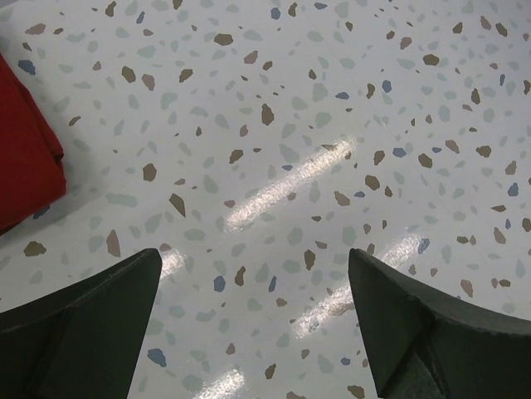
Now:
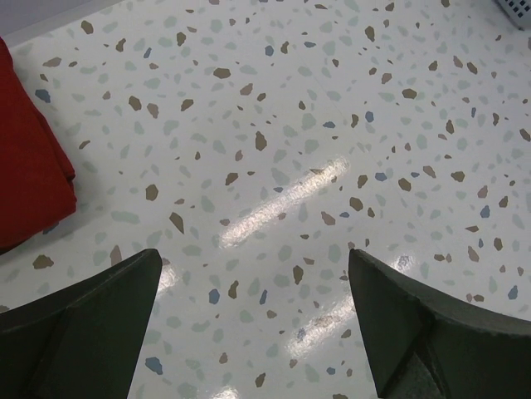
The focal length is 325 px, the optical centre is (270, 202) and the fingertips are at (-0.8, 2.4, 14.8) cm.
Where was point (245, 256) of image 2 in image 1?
[252, 240]
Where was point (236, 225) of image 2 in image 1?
[242, 207]
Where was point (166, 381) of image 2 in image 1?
[170, 373]
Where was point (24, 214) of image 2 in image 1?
[9, 197]
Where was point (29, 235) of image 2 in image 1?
[18, 220]
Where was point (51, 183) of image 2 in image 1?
[38, 164]
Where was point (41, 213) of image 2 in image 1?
[28, 196]
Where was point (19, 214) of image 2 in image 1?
[3, 198]
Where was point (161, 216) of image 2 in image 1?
[160, 198]
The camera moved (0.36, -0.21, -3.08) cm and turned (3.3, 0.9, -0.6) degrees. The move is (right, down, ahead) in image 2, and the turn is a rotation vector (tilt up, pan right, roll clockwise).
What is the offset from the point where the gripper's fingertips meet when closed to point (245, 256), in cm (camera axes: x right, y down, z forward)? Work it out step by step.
In image 1: (252, 240)
Lens distortion: small
Without the rotation = (252, 240) rotated by (-3.3, -0.9, 0.6) degrees = (246, 259)
Shift in y = 259 - 256 = 3 px, too small to triangulate
Depth: about 36.2 cm
Right of the camera = (x - centre x) * depth / focal length = (245 - 270) * 36.2 / 325 = -2.8 cm
Down from the camera = (y - centre y) * depth / focal length = (256 - 202) * 36.2 / 325 = 6.0 cm
From the fingertips = (right, down, depth) - fingertips = (-2.8, 6.0, 36.2) - (-0.8, 2.4, 14.8) = (-2.0, 3.6, 21.4) cm
Is that point where the fingertips would close? no
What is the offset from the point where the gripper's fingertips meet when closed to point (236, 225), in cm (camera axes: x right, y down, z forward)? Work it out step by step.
In image 1: (242, 207)
Lens distortion: small
Without the rotation = (242, 207) rotated by (-3.3, -0.9, 0.6) degrees = (237, 225)
Shift in x = 237 - 236 = 1 px, too small to triangulate
Depth: about 36.8 cm
Right of the camera = (x - centre x) * depth / focal length = (236 - 270) * 36.8 / 325 = -3.8 cm
Down from the camera = (y - centre y) * depth / focal length = (225 - 202) * 36.8 / 325 = 2.6 cm
From the fingertips = (right, down, depth) - fingertips = (-3.8, 2.6, 36.8) - (-0.8, 2.4, 14.8) = (-3.0, 0.2, 22.0) cm
Is that point where the fingertips would close? no
